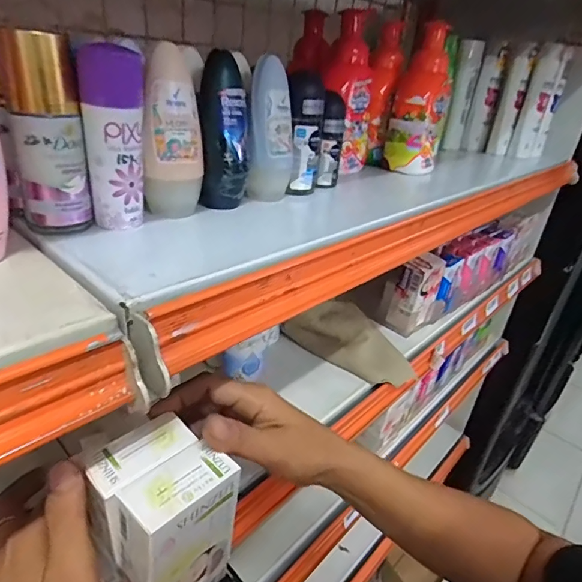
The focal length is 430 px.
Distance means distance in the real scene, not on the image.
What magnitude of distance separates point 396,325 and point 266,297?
1.181ft

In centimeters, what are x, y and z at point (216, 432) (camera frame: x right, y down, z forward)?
(-4.5, 8.5, 25.7)

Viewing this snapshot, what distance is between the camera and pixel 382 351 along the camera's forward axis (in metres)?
0.512

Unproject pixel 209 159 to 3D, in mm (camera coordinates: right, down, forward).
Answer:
(-61, -98, 318)

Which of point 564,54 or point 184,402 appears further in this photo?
point 564,54

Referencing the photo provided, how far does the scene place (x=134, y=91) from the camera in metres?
0.254

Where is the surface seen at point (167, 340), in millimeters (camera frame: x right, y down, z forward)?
(-62, 25, 215)

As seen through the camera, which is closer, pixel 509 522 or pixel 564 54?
pixel 509 522

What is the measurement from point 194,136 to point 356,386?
0.317 m

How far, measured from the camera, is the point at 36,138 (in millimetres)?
238

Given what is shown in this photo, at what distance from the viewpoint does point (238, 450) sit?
263mm

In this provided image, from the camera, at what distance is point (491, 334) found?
1048 mm

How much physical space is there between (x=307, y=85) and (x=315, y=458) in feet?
0.976

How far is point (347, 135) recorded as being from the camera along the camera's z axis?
0.476 meters

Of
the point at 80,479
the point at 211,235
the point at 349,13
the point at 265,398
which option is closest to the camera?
the point at 80,479

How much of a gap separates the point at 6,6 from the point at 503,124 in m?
0.750

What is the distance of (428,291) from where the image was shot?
568mm

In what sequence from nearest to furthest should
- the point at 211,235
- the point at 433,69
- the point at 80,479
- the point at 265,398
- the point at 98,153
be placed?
1. the point at 80,479
2. the point at 98,153
3. the point at 265,398
4. the point at 211,235
5. the point at 433,69

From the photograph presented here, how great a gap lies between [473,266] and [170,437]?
0.519 m

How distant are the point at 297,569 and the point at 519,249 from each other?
69.1cm

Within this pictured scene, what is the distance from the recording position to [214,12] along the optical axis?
0.578 meters

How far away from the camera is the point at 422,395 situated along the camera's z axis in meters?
0.729

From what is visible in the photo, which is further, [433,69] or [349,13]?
[433,69]
